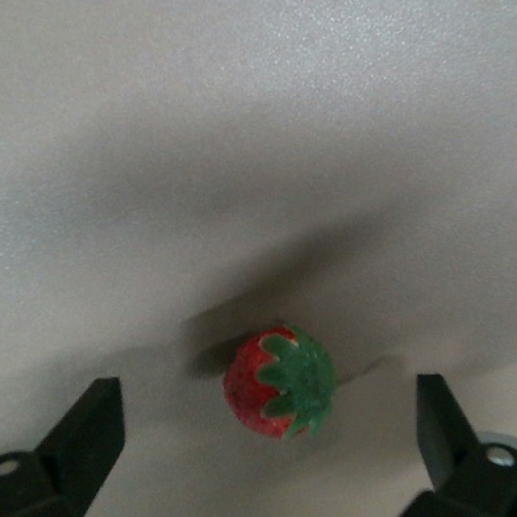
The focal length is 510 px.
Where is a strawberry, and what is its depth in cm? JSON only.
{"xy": [279, 382], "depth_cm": 14.1}
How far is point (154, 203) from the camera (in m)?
0.156
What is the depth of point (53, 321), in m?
0.164
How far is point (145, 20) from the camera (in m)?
0.146
